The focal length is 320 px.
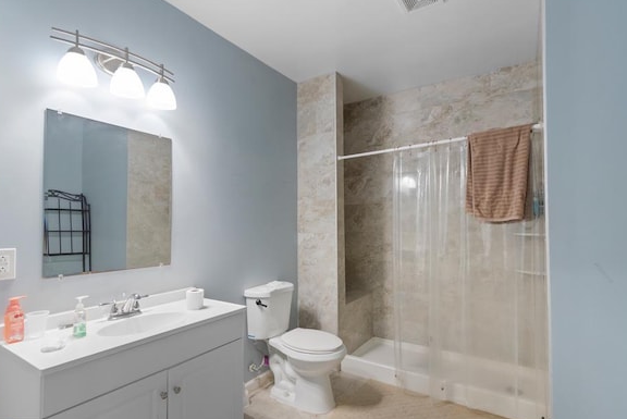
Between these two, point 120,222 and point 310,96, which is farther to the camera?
point 310,96

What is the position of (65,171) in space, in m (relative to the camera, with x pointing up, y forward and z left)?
(0.17, 1.43, 1.09)

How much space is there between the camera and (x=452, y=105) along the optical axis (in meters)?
2.82

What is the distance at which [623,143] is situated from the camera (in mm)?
1229

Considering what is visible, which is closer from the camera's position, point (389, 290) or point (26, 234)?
point (26, 234)

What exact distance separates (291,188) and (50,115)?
168 cm

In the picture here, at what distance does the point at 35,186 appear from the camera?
1.34 meters

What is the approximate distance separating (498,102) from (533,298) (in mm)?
1592

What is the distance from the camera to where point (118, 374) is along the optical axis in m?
1.21

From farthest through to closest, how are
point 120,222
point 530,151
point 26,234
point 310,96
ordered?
point 310,96, point 530,151, point 120,222, point 26,234

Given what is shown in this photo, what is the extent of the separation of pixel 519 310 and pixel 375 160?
1.81 meters

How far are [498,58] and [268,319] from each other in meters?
2.61

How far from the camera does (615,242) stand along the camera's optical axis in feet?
4.05

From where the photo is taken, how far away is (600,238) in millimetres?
1257

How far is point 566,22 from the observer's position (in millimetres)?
1327

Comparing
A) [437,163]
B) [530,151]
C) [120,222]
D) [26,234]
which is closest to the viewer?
[26,234]

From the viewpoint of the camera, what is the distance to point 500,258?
211 centimetres

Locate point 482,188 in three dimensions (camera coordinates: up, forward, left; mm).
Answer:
(136, 2098, -1120)

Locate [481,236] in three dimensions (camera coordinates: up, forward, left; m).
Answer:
(-0.19, 2.18, -1.15)

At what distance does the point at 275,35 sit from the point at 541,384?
9.13 ft

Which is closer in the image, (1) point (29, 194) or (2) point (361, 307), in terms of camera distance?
(1) point (29, 194)

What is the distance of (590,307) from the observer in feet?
4.14

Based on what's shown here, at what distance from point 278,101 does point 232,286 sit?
4.97ft
